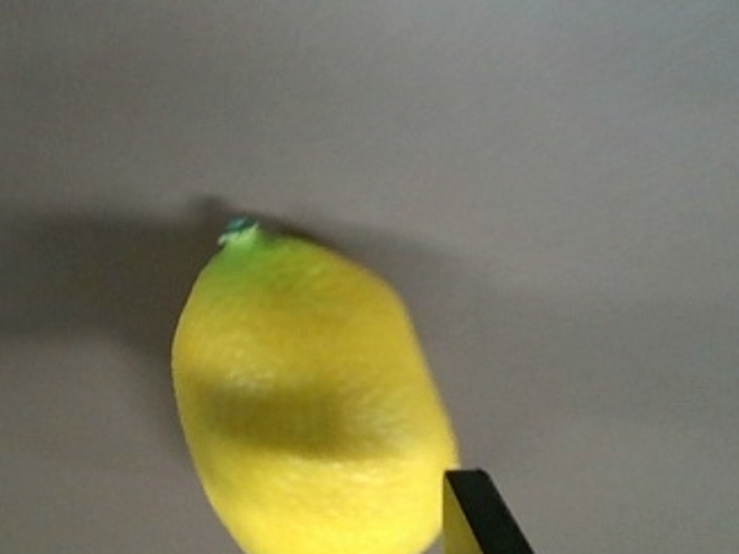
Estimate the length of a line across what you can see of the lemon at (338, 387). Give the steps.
Actual size: about 5.4 cm
Edges: (189, 443), (422, 356)
Size in the image = sqrt((422 - 189)^2 + (443 - 356)^2) = 249 px
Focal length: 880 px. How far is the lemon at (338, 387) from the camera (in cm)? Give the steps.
Distance from the camera = focal length * actual size / size in the image = 880 * 5.4 / 249 = 19.1 cm
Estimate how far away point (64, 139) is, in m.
0.216
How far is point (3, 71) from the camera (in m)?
0.210
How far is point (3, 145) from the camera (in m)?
0.217
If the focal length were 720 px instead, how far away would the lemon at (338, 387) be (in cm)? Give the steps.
Distance from the camera = focal length * actual size / size in the image = 720 * 5.4 / 249 = 15.6 cm
